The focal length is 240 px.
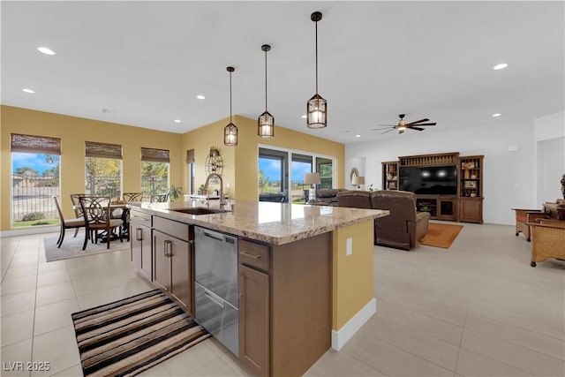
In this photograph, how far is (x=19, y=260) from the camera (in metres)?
3.66

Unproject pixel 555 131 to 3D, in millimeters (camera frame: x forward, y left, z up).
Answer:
(5641, -6493, 1364)

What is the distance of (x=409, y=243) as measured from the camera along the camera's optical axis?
4078mm

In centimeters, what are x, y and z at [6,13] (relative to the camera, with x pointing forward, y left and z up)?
(234, 272, 172)

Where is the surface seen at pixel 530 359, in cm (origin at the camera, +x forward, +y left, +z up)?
(158, -165, -114)

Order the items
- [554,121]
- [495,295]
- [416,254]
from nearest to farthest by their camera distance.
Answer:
[495,295], [416,254], [554,121]

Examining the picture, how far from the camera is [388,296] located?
2500mm

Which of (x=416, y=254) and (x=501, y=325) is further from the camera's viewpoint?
(x=416, y=254)

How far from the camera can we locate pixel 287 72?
11.8ft

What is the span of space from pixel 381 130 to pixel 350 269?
6683 millimetres

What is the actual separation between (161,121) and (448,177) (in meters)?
8.58

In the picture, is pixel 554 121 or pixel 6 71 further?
pixel 554 121

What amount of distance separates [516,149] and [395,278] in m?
6.52

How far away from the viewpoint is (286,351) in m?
1.38

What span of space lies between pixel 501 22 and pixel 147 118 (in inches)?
269

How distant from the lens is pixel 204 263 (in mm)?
1796

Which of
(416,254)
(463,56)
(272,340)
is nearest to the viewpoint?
(272,340)

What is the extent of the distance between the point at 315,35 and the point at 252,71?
1.21 metres

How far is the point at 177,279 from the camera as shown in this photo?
2113mm

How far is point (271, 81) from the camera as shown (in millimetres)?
3930

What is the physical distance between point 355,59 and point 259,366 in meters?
3.53

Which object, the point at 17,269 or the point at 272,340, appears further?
the point at 17,269

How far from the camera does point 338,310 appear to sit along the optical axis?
5.67 feet
